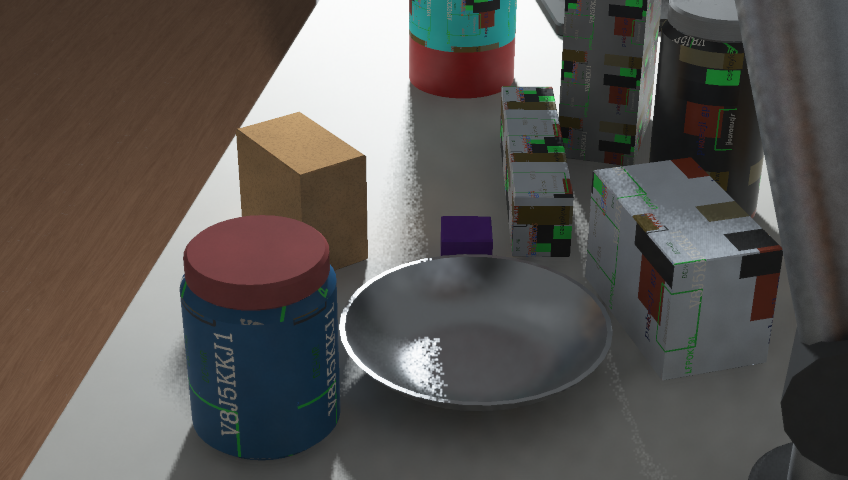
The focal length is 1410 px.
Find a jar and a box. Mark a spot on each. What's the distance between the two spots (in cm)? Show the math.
Jar: at (261, 336), depth ≈ 69.5 cm
Box: at (682, 267), depth ≈ 76.8 cm
Offset in the image plane ≈ 22.4 cm
Depth offset = 76.8 − 69.5 = 7.3 cm
Straight-line distance = √(offset in the image plane² + depth offset²) = √(22.4² + 7.3²) = 23.6 cm
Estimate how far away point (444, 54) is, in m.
1.126
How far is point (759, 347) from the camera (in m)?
0.813
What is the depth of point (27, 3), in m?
3.598
